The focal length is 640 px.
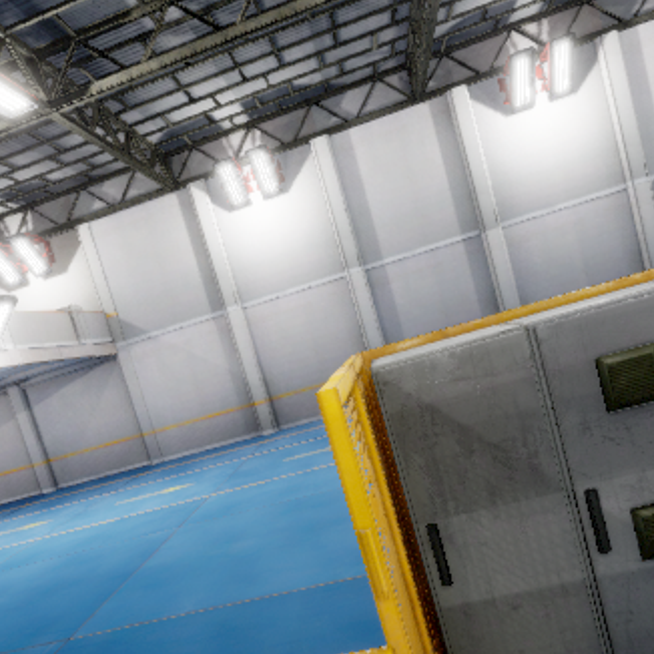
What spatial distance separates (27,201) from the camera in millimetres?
20570

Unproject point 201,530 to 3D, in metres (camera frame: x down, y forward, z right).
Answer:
(3.28, 9.78, -2.02)

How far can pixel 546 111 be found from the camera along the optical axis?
19.5 meters

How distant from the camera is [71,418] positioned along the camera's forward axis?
20.9 metres

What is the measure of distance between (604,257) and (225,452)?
1214 centimetres

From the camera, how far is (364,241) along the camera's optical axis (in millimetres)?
19877

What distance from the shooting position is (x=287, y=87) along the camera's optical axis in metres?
18.5

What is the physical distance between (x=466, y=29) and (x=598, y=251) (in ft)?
22.9

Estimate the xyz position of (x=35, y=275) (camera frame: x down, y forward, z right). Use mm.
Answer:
(-1559, 20508, -9460)

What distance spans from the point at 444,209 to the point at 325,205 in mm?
3440

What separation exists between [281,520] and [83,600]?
2961 mm

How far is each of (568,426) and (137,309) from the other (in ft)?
62.4

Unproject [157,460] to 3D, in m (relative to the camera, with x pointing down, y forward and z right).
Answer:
(4.45, 20.38, -5.63)

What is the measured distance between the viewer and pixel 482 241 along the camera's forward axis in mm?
19616

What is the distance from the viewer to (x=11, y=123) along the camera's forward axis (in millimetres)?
12829

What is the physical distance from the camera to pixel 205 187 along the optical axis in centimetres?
2010

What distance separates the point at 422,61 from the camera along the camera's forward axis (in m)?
16.7

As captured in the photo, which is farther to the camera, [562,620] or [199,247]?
[199,247]

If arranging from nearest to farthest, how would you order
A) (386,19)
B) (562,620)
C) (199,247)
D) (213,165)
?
(562,620)
(386,19)
(213,165)
(199,247)

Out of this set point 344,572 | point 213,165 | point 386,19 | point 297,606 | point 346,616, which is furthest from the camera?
point 213,165

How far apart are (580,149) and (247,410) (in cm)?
1208

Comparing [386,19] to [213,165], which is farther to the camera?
[213,165]

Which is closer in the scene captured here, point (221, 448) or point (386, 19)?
point (386, 19)
